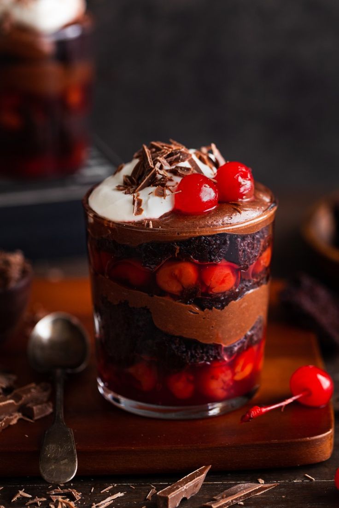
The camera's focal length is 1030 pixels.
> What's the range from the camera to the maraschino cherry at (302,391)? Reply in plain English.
In camera coordinates, the maraschino cherry at (302,391) has a depth of 464 mm.
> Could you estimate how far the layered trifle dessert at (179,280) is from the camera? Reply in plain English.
From the viewpoint of this photo, the layered trifle dessert at (179,280) is 429 mm away.
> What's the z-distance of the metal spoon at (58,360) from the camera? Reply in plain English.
The metal spoon at (58,360) appears at a camera distance of 503 mm.
